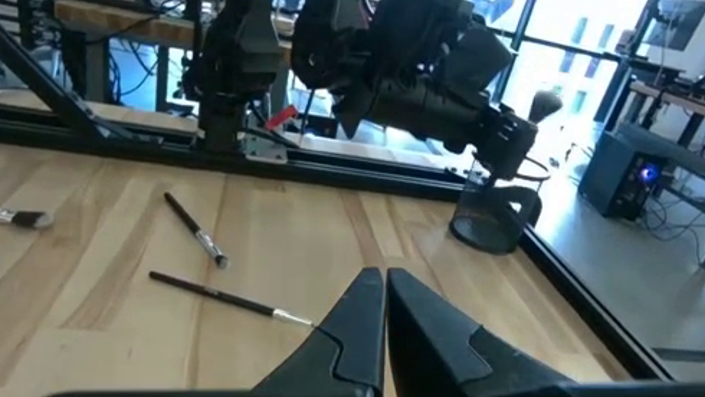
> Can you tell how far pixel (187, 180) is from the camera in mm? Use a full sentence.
Pixel (187, 180) sits 528 millimetres from the camera.
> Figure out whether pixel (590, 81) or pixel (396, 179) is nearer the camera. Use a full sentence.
Of pixel (396, 179) and pixel (590, 81), the shallower in depth is pixel (396, 179).
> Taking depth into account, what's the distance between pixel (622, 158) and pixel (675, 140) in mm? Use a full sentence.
The straight-line distance between pixel (622, 158) and pixel (675, 140) is 832 millimetres.
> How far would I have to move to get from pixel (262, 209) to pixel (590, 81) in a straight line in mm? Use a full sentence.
Between pixel (262, 209) and pixel (590, 81), the distance is 4663 millimetres.
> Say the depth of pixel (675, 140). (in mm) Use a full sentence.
Pixel (675, 140) sits 3513 millimetres from the camera.
